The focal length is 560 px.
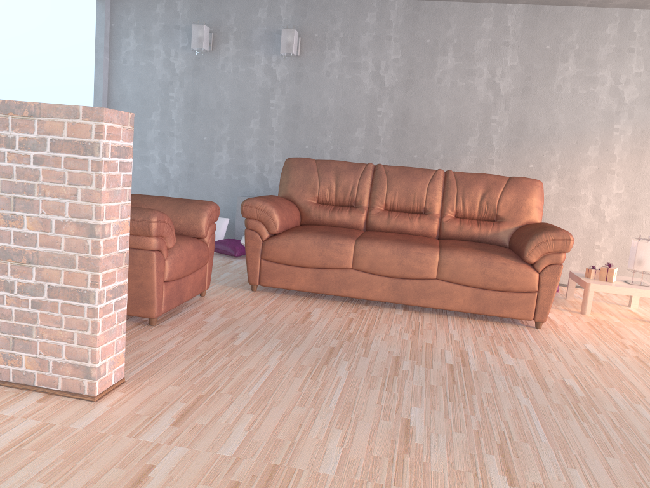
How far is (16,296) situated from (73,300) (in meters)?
0.23

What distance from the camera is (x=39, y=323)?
2067 millimetres

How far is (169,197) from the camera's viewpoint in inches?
144

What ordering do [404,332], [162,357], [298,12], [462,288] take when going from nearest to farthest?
[162,357]
[404,332]
[462,288]
[298,12]

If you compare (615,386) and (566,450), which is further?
(615,386)

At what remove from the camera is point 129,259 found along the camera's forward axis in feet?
9.47

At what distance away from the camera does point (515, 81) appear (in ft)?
16.7

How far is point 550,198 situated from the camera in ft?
16.9

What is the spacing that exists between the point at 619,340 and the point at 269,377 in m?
2.36

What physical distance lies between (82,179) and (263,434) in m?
1.08

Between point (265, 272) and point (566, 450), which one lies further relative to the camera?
point (265, 272)

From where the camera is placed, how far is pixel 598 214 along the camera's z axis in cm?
509

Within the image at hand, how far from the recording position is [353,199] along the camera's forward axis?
4426mm

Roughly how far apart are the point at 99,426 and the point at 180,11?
471 cm

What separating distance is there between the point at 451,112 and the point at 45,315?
4114mm

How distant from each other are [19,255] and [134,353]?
740mm

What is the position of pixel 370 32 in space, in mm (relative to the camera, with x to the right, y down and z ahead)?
(423, -1968, 5248)

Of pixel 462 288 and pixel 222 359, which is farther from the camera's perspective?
pixel 462 288

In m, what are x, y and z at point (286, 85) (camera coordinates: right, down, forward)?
(-0.37, -1.53, 5.45)

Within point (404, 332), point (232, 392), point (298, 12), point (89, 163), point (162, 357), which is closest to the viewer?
point (89, 163)

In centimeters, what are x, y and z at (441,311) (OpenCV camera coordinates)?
(80, 46, 388)

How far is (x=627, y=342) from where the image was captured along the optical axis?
3496mm

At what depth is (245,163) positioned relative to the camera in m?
5.63
